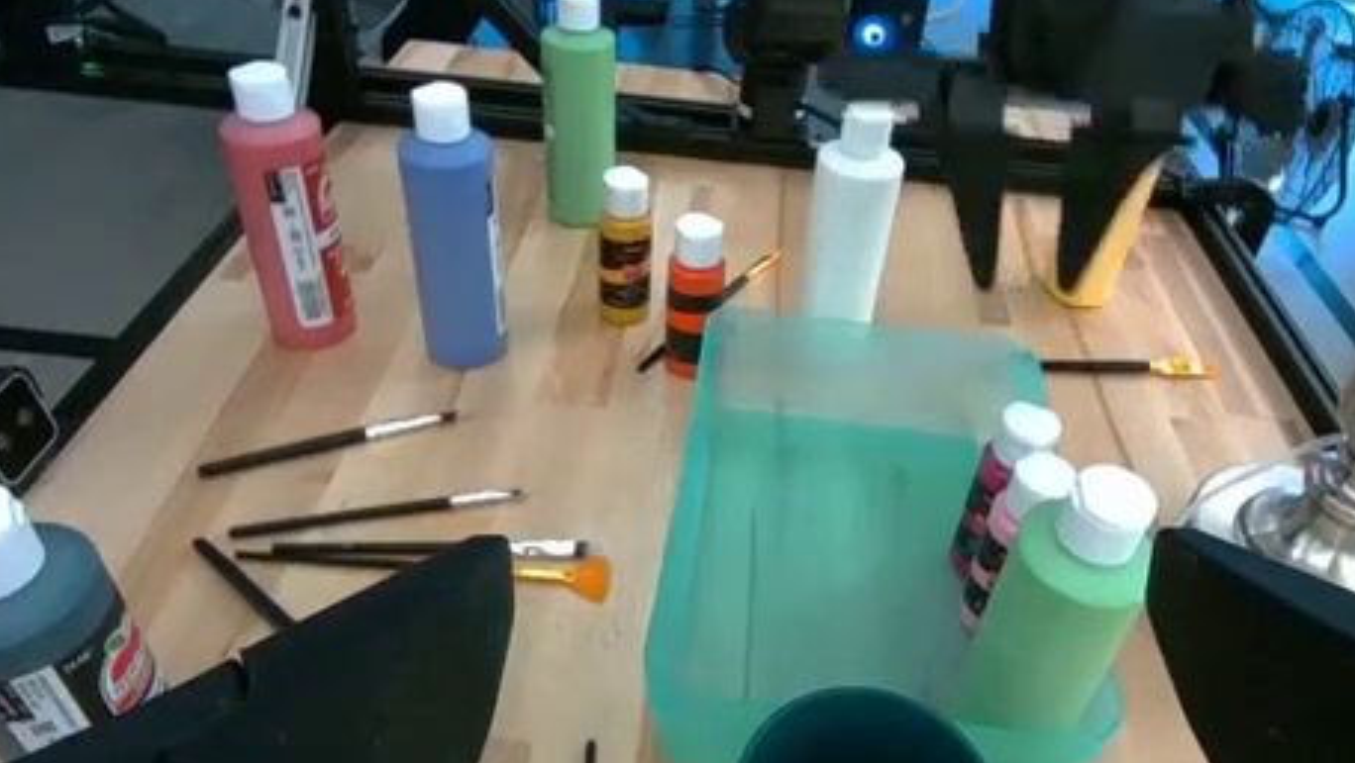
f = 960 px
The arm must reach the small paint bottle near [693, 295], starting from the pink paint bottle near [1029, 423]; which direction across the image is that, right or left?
left
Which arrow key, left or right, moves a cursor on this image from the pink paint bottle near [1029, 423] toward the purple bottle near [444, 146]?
left
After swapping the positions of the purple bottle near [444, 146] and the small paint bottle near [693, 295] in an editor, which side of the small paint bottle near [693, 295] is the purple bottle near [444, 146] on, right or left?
right
